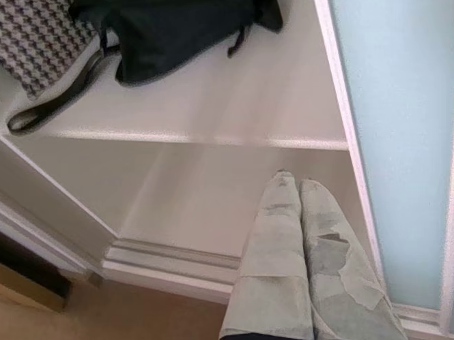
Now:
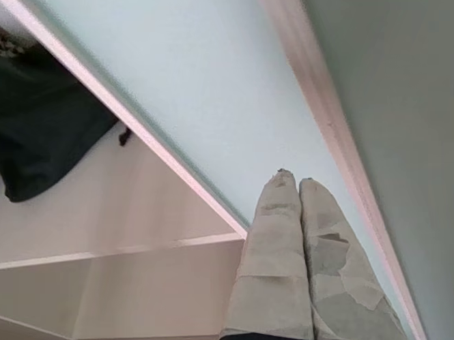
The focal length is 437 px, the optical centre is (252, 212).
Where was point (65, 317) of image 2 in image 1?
[118, 215]
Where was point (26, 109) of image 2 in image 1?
[155, 6]
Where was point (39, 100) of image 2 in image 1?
[168, 1]
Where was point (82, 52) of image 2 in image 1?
out of view
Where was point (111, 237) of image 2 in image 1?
[207, 126]
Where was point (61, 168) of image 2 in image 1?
[171, 65]
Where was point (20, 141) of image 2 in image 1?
[143, 33]
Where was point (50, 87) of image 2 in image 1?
out of view
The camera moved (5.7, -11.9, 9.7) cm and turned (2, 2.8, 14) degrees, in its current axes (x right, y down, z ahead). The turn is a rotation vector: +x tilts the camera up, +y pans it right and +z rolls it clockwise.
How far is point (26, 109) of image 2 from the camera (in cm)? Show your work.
Same point in image 1: (155, 6)
Lens distortion: small
Corrected for the turn = (155, 6) rotated by (-2, -2.8, -14) degrees = (89, 53)
Shift in x = 89 - 26 = 63 px
Pixels from centre = 89 - 252 = -163 px
Depth = (focal length * move right - pixels from centre * move ahead) / shift = (437 * 5.7 - (-163) * 9.7) / 63 = (2490.9 - (-1581.1)) / 63 = 4072 / 63 = 64.6 cm
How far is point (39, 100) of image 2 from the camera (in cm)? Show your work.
Same point in image 1: (168, 1)
Lens distortion: small
Corrected for the turn = (168, 1) rotated by (-2, -2.8, -14) degrees = (100, 46)
Shift in x = 100 - 39 = 61 px
Pixels from centre = 100 - 252 = -152 px
Depth = (focal length * move right - pixels from centre * move ahead) / shift = (437 * 5.7 - (-152) * 9.7) / 61 = (2490.9 - (-1474.4)) / 61 = 3965.3 / 61 = 65.0 cm
